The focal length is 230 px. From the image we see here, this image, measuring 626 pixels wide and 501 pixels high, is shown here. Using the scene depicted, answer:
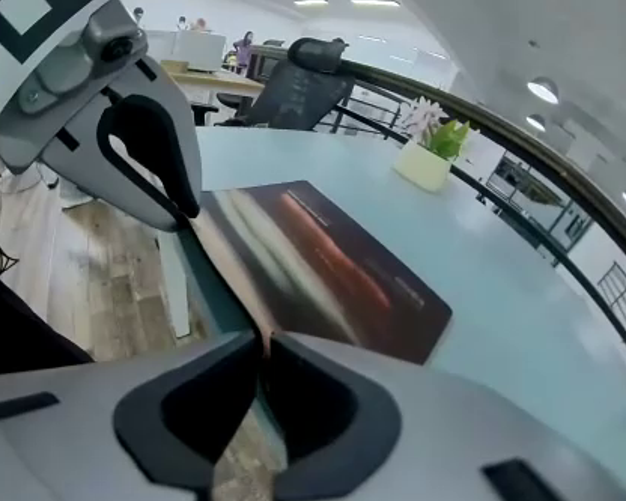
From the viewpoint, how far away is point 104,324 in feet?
2.03

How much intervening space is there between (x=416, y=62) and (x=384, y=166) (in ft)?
18.12

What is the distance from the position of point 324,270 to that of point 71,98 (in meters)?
0.21

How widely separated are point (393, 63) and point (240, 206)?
5.95 m

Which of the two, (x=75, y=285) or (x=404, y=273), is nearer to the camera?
(x=404, y=273)

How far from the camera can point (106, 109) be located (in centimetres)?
7.1

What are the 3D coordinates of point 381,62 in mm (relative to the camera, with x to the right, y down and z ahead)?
(1778, -4184, 4166)

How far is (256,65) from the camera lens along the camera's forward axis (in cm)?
130.8

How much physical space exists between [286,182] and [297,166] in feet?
0.23

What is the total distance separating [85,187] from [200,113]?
3.594 feet

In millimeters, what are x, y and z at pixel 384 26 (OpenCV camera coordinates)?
(1905, -4888, 3668)

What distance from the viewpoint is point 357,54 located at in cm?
429.5

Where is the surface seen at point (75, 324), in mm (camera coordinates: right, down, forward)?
(-867, 321, 558)

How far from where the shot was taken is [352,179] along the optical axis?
14.65 inches

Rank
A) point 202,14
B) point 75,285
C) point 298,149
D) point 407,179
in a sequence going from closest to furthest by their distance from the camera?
point 298,149, point 407,179, point 75,285, point 202,14

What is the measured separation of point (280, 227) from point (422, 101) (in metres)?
0.49

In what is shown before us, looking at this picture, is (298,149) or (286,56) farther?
(286,56)

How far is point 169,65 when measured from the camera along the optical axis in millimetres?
800

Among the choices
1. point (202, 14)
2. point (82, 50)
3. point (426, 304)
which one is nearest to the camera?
point (82, 50)

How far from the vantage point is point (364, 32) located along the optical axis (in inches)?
154.61

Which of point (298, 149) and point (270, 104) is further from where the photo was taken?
point (270, 104)

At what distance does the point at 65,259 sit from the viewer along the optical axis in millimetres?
669

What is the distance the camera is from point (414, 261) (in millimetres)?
261
